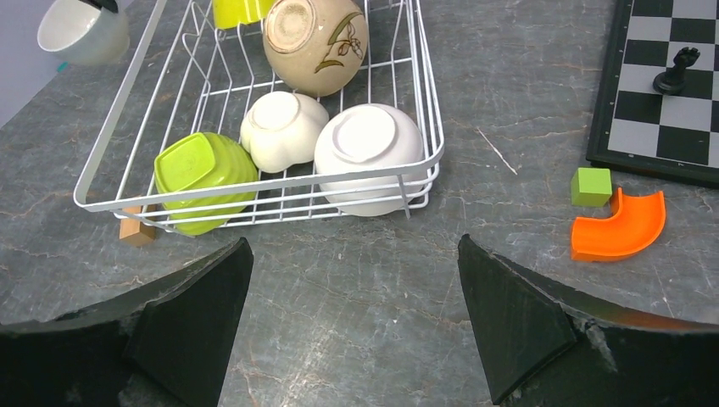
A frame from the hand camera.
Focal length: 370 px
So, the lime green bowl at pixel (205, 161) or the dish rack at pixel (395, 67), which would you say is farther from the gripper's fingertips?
The dish rack
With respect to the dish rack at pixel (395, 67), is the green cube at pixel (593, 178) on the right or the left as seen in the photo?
Right
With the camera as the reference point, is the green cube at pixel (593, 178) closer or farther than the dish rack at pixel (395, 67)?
Closer
